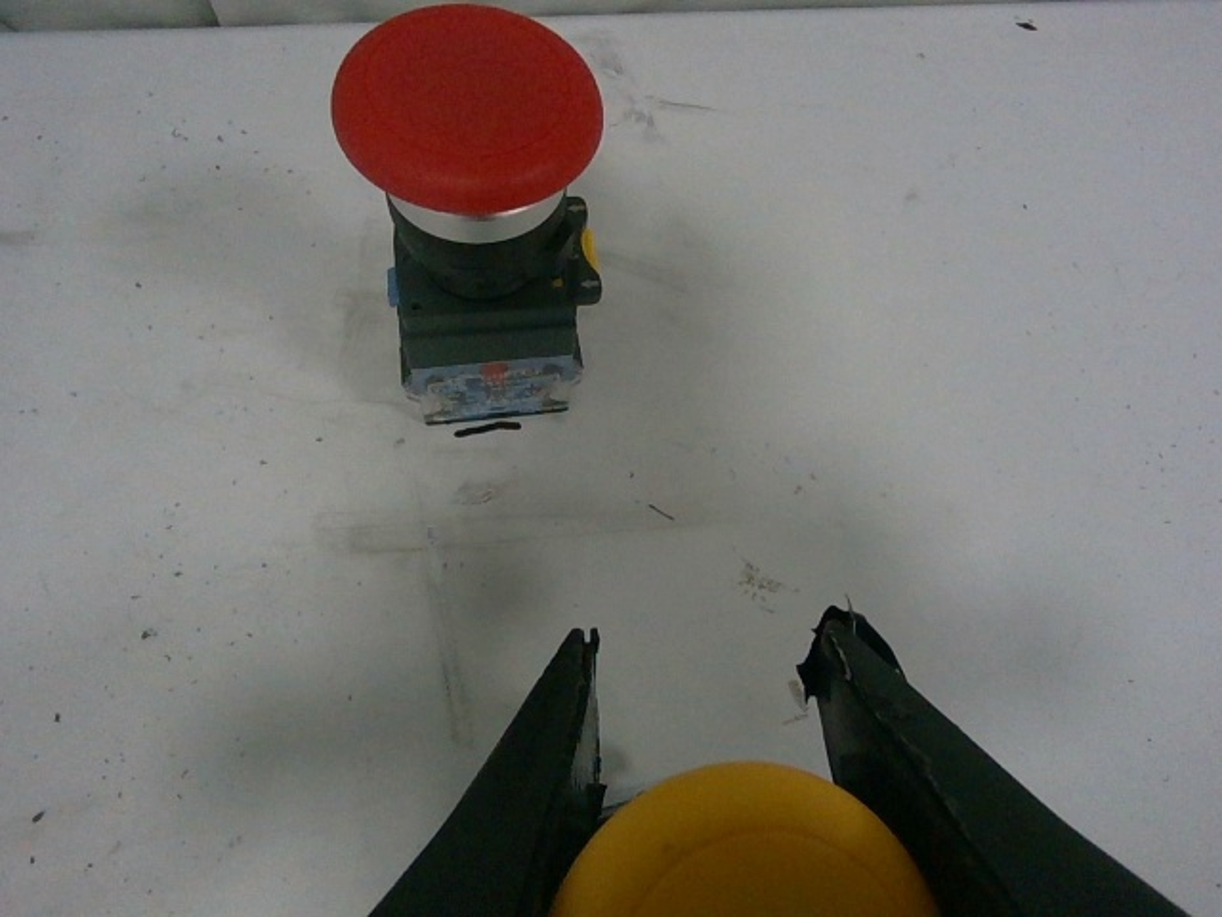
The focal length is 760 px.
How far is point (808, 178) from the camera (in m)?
0.21
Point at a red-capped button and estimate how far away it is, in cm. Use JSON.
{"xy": [468, 106], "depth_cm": 10.9}
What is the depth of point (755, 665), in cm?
15.6
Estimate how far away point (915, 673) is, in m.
0.16
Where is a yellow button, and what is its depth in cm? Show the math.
Location: (736, 849)
Opposite edges: (590, 839), (898, 839)
Span in the image = 898 − 590 = 308 px
Real span ≈ 2.9 cm
Distance = focal length × real span ÷ span in the image = 760 × 2.9 ÷ 308 = 7.2 cm
